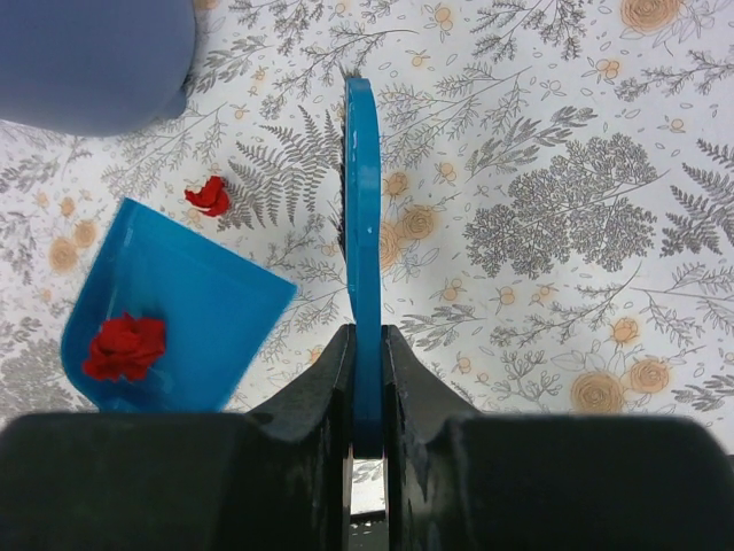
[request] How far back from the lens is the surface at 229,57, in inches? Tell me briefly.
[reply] The z-distance from the camera to the surface at 229,57 is 17.1 in.
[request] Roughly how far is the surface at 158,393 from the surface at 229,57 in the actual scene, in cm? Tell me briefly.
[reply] The 3D distance between the surface at 158,393 and the surface at 229,57 comes to 33.0 cm.
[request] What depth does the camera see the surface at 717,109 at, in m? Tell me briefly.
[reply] The surface at 717,109 is at a depth of 0.329 m.
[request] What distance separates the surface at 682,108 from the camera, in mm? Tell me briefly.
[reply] The surface at 682,108 is at a depth of 335 mm.
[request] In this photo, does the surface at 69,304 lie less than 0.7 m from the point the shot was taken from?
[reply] Yes
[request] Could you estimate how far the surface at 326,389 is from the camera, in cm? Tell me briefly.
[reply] Relative to the camera, the surface at 326,389 sits at a depth of 9.2 cm.
